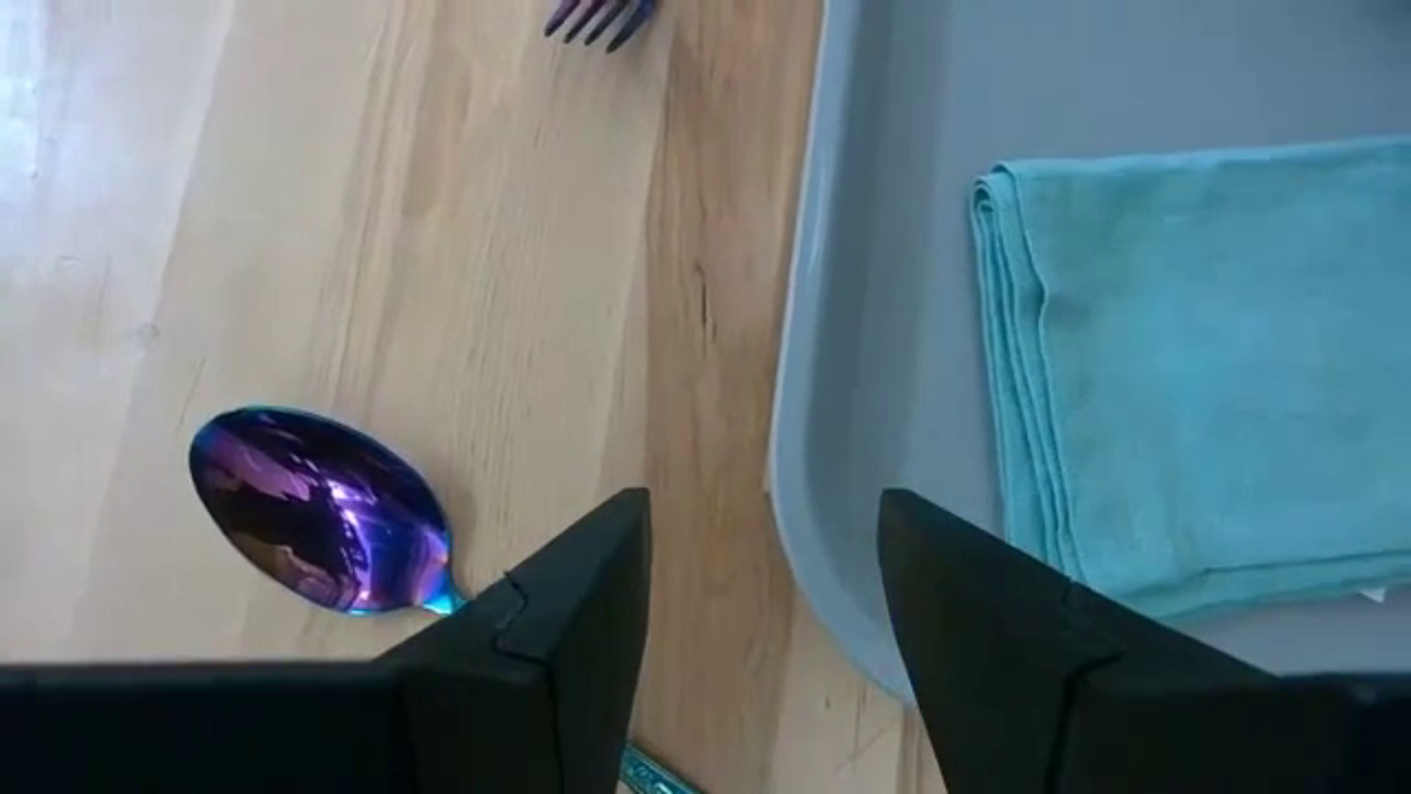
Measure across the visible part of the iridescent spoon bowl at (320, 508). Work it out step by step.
True span ≈ 4.1 cm
Edge pixels: (283, 585), (378, 442)
Apparent span = √((378 − 283)² + (585 − 442)²) = 172 px
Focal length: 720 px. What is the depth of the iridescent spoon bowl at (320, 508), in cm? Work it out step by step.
Distance from the camera = focal length × true span ÷ apparent span = 720 × 4.1 ÷ 172 = 17.2 cm
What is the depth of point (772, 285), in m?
0.20
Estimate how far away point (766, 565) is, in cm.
18.9
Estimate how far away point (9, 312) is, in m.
0.20
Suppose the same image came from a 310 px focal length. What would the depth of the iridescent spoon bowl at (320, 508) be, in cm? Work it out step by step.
Distance from the camera = focal length × true span ÷ apparent span = 310 × 4.1 ÷ 172 = 7.4 cm
